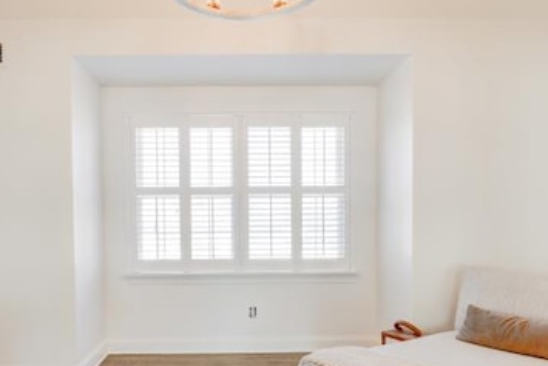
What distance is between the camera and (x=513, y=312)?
2.79 meters

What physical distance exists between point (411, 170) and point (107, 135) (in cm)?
276

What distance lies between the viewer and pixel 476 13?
142 inches

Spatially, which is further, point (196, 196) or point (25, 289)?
point (196, 196)

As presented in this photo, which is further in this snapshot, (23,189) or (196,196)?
(196,196)

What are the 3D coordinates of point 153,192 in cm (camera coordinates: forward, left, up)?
(405, 118, -10)

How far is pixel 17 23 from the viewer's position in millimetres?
3269

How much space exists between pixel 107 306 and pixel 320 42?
3.03 metres

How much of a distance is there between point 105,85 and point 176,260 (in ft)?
5.88

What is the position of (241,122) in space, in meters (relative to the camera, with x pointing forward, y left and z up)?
(4.19, 0.34, 0.56)

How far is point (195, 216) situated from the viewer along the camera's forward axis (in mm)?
4083

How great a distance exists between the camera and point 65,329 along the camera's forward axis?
3095mm

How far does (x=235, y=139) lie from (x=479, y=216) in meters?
2.21

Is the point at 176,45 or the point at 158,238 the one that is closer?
the point at 176,45

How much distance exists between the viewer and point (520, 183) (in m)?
3.58

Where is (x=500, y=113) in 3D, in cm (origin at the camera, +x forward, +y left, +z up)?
(362, -175, 51)

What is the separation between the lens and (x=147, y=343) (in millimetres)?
3855

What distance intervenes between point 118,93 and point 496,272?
3.53 meters

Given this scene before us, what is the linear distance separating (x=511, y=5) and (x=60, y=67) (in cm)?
347

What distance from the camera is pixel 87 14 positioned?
330cm

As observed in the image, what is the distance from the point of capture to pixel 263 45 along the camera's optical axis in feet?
11.3
